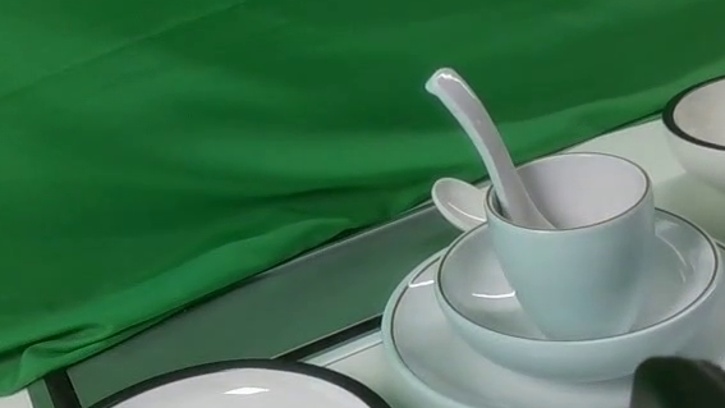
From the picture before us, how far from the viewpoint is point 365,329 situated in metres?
0.620

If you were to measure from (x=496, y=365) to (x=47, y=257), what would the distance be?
0.270 metres

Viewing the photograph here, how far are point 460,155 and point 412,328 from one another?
173mm

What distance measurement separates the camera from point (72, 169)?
637 millimetres

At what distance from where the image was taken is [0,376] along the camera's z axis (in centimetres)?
63.0

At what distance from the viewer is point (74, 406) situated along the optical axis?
601mm

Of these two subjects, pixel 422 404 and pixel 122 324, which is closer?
pixel 422 404

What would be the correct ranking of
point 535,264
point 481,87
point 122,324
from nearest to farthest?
point 535,264, point 122,324, point 481,87

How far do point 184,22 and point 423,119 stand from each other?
6.69 inches

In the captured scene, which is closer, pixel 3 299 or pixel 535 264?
pixel 535 264

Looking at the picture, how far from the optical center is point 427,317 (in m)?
0.601

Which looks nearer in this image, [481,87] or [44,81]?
[44,81]

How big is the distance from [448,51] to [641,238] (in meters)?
0.235

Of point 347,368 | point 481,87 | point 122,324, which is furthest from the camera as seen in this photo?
point 481,87

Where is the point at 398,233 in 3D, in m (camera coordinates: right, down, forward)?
(0.022, 0.018, 0.707)

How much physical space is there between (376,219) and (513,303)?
0.175m

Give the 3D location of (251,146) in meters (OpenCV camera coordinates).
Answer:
(-0.065, -0.034, 0.676)

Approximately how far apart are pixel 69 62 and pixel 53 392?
0.588 ft

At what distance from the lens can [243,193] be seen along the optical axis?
683 millimetres

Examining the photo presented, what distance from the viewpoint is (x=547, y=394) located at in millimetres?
529

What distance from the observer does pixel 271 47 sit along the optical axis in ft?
2.190

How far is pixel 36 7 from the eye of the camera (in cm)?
60.3

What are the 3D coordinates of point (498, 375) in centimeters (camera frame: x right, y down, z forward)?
(6.2, 7.9, 54.7)
